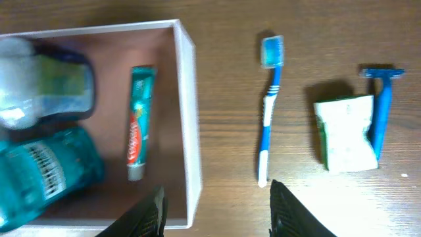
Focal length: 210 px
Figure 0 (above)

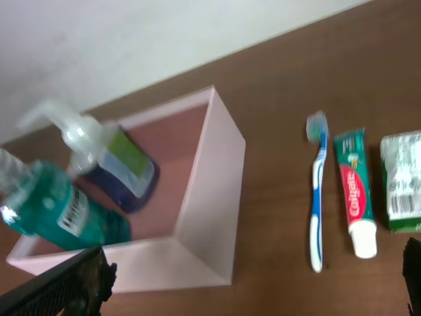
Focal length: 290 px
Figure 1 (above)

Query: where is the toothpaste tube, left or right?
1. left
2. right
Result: 2
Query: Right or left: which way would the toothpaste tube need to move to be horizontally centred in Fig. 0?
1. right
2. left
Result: 1
